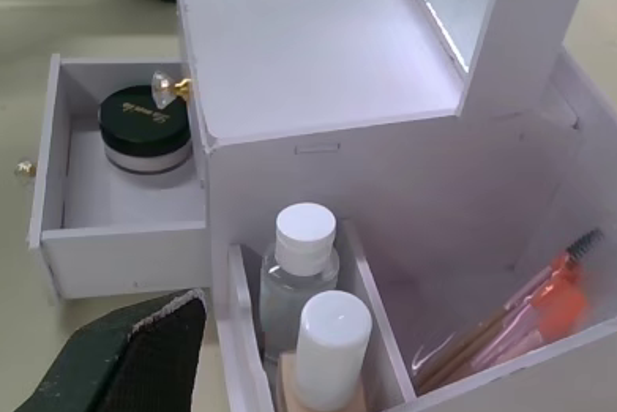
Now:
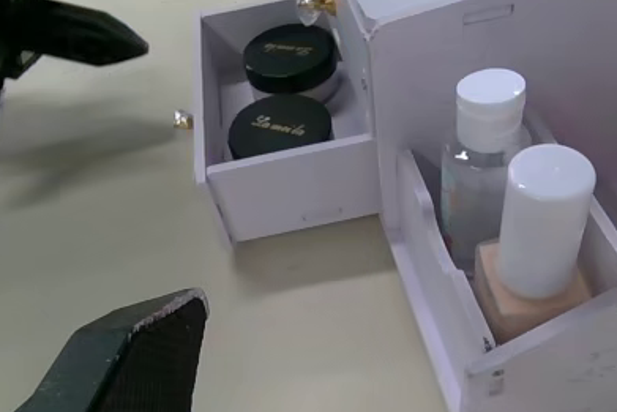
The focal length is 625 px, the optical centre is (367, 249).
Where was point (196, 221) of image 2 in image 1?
[28, 271]
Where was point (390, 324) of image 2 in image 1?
[204, 397]
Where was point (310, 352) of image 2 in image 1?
out of view
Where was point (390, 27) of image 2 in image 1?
[228, 149]
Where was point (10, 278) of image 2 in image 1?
out of view
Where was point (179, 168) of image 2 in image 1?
[17, 210]
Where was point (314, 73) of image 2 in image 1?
[166, 142]
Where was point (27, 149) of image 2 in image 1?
out of view
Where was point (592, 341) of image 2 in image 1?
out of view
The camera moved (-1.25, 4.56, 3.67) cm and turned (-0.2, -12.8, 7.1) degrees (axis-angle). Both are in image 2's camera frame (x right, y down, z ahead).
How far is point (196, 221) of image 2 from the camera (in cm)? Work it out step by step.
Match in image 1: (28, 271)
Lens distortion: small
Corrected for the turn = (28, 271) rotated by (0.2, 12.8, -7.1) degrees = (196, 297)
Parallax in y = 297 − 221 = 76 px
Pixels from centre = 297 − 249 = 48 px
Depth = (focal length × move down − pixels from centre × move ahead) / parallax = (625 × 4.56 − 48 × 3.67) / 76 = (2850 − 176.16) / 76 = 2673.84 / 76 = 35.2 cm
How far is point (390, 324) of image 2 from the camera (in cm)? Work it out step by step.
Match in image 1: (204, 397)
Lens distortion: small
Corrected for the turn = (204, 397) rotated by (0.2, 12.8, -7.1) degrees = (366, 400)
Parallax in y = 400 − 324 = 76 px
Pixels from centre = 400 − 249 = 151 px
Depth = (focal length × move down − pixels from centre × move ahead) / parallax = (625 × 4.56 − 151 × 3.67) / 76 = (2850 − 554.17) / 76 = 2295.83 / 76 = 30.2 cm
